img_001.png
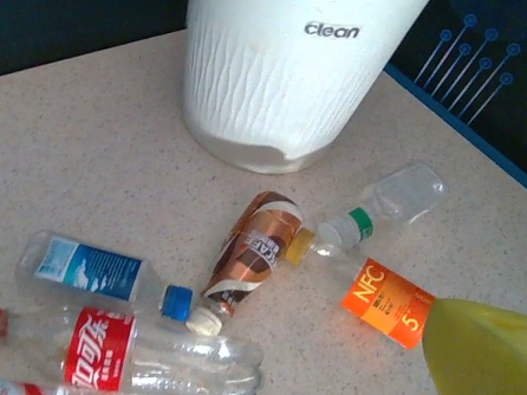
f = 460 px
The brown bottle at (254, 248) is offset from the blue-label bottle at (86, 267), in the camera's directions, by 16 cm right, 1 cm up and 4 cm forward.
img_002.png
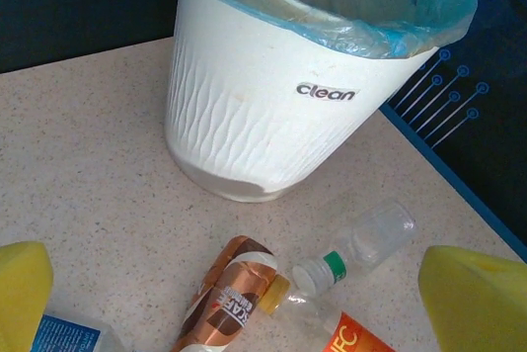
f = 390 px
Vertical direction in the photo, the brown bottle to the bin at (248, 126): up.
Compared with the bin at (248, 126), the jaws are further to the left in the image.
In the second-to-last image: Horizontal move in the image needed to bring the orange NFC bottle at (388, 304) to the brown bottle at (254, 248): left.
